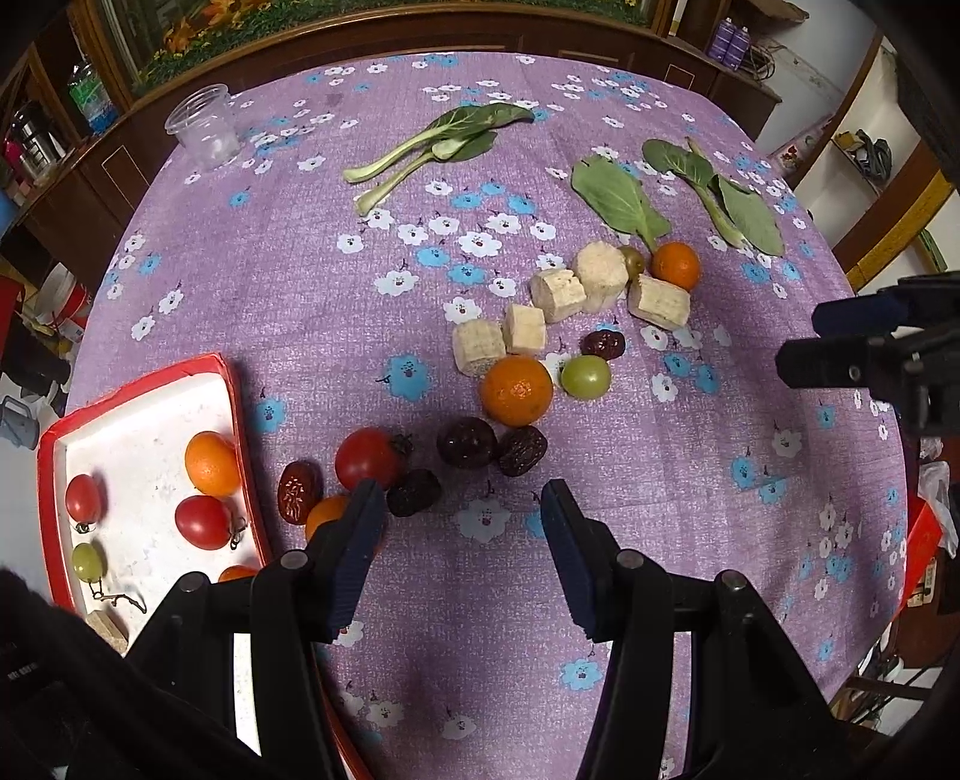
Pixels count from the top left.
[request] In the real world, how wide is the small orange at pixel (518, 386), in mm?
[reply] 35
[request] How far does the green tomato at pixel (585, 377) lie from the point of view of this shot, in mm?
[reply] 185
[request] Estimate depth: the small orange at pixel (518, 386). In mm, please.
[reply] 170
